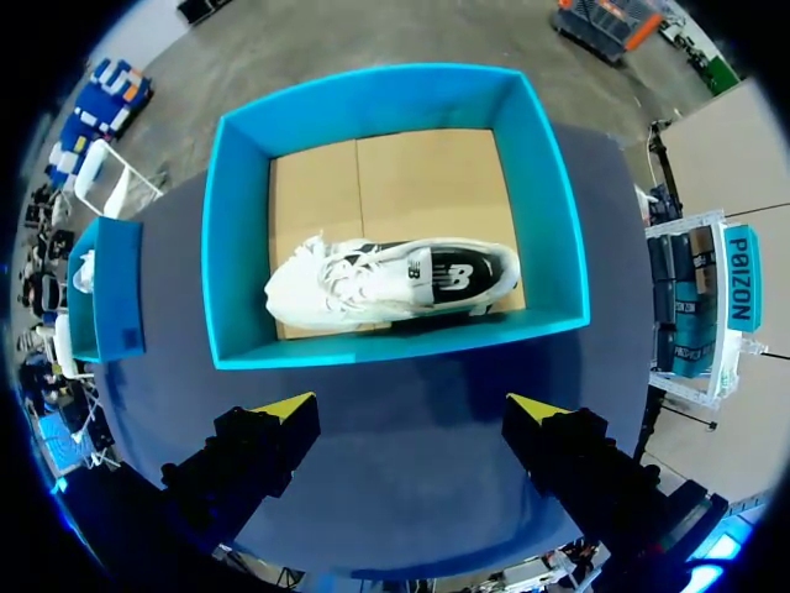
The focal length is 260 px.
Does the box at <415, 98> need to move down or up in the image so that it reaches the white sneaker? Format: JSON -> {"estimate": "down"}
At a 4 centimetres opening, is the white sneaker narrow enough for the gripper fingers? Format: JSON -> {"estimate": false}
